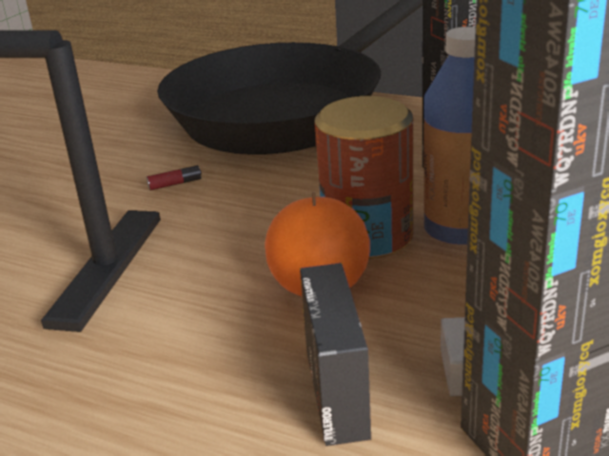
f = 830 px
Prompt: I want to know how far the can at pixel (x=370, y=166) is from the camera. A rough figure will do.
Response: Depth: 606 millimetres.

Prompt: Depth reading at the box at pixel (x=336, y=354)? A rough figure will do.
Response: About 448 millimetres.

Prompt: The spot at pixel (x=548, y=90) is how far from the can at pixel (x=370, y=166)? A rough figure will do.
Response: It's about 279 millimetres.

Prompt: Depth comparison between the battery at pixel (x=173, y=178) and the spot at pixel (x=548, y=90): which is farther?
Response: My answer is the battery at pixel (x=173, y=178).

